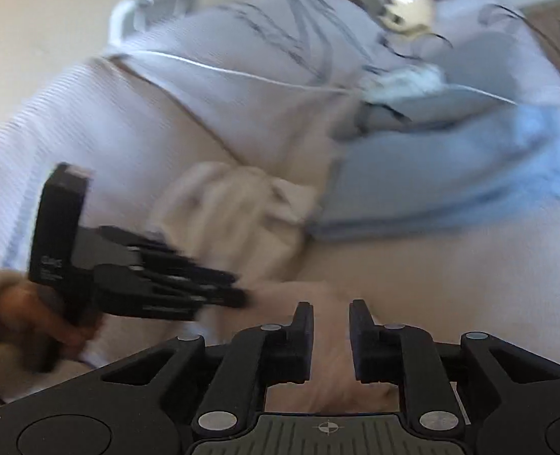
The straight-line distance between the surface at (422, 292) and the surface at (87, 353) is 33 centimeters.
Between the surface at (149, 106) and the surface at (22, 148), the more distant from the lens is the surface at (149, 106).
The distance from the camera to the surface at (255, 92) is 88 centimeters.
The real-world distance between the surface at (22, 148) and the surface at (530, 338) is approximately 77 centimeters.
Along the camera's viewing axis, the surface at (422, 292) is 36 centimeters out.
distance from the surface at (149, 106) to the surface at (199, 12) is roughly 48 centimeters
